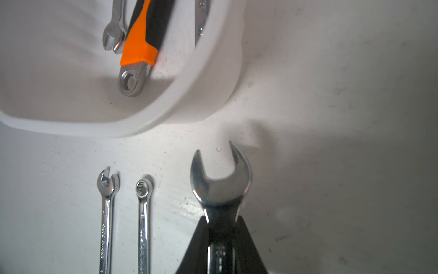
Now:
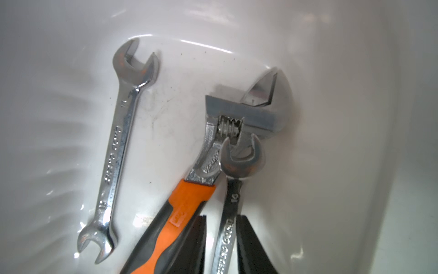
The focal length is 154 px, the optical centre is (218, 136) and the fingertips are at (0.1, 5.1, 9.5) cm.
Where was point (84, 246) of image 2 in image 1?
[107, 41]
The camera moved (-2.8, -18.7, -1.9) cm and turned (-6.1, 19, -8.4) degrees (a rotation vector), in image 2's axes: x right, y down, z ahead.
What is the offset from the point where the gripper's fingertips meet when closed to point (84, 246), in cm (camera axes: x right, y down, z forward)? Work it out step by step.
Same point in image 1: (107, 41)
Lens distortion: small
With the camera's turn undone = (107, 41) rotated by (6.1, -19, 8.4) degrees = (8, -59)
Disparity in y = -59 − 246 = -305 px
Pixels from centre = -59 − 136 = -195 px
Depth = (focal length × move down − pixels from centre × move ahead) / disparity = (154 × (-18.7) − (-195) × (-1.9)) / (-305) = (-2879.8 − 370.5) / (-305) = -3250.3 / (-305) = 10.7 cm
Right of the camera ≈ -9.3 cm
Down from the camera ≈ 7.2 cm
Offset = (right, down, depth) − fingertips = (-9.3, 7.2, 10.7) − (0.1, 5.1, 9.5) = (-9.4, 2.1, 1.2) cm
Between the fingers? no
